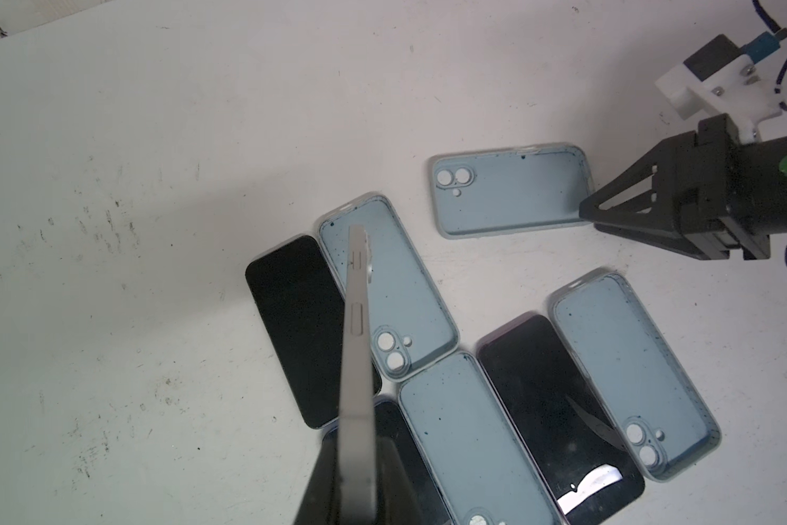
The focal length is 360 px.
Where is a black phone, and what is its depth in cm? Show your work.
Position in the image: (571, 438)
Endpoints: (523, 440), (597, 400)
Size in pixels = sqrt((597 - 523)**2 + (440 - 400)**2) = 84 px
Actual size ~ 7.0 cm
Distance from the camera = focal length * actual size / size in pixels = 360 * 7.0 / 84 = 30.0 cm
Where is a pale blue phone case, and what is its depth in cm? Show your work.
Position in the image: (504, 515)
Endpoints: (438, 487), (521, 442)
Size in pixels = sqrt((521 - 438)**2 + (487 - 442)**2) = 94 px
Actual size ~ 7.6 cm
Distance from the camera = focal length * actual size / size in pixels = 360 * 7.6 / 94 = 29.1 cm
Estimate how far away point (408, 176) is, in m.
0.348
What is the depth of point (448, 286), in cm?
32.3
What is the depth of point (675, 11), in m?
0.388
